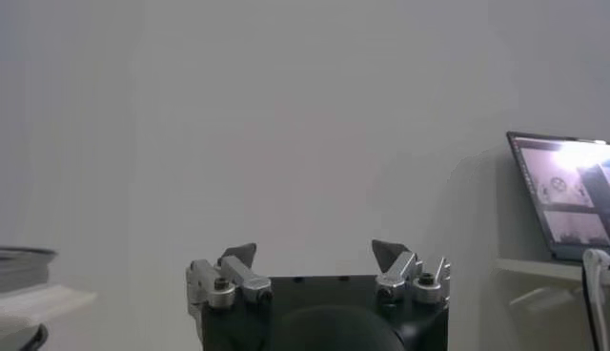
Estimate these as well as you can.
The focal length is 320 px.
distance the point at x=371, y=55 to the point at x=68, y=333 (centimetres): 71
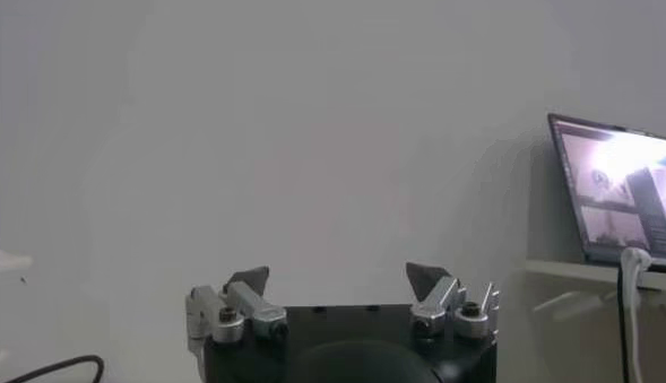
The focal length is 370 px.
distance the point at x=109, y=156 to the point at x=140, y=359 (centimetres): 27
